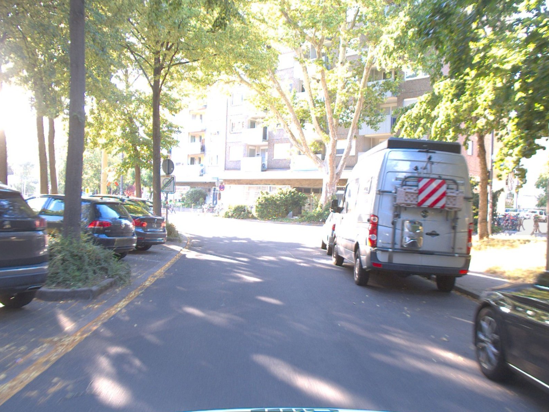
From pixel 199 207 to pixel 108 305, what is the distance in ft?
177

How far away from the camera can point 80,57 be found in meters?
9.58

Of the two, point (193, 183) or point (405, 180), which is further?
point (193, 183)

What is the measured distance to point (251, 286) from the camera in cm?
1035

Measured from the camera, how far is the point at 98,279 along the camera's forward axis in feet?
29.1

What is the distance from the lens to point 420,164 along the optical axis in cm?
1024

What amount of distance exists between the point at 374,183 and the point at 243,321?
180 inches

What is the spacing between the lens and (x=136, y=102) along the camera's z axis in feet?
102

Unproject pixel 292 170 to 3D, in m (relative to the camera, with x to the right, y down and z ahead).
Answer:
(1.63, -3.17, 51.50)

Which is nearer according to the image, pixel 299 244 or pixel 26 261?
pixel 26 261

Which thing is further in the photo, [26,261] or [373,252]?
[373,252]

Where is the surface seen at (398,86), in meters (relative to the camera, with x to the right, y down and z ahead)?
(8.88, -8.19, 39.79)

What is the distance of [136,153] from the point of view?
32404 mm

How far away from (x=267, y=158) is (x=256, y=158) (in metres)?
1.08

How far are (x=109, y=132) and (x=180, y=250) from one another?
72.0ft

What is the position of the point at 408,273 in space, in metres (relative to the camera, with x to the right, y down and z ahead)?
(2.67, 1.27, 11.04)

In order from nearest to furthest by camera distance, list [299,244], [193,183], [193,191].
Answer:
[299,244], [193,191], [193,183]

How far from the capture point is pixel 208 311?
7.88 meters

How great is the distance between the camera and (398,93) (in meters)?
38.4

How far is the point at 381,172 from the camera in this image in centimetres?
1028

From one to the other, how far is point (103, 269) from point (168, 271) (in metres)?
2.49

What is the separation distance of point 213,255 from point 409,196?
7601mm

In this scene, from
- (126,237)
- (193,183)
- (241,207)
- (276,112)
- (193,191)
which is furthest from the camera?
(193,183)
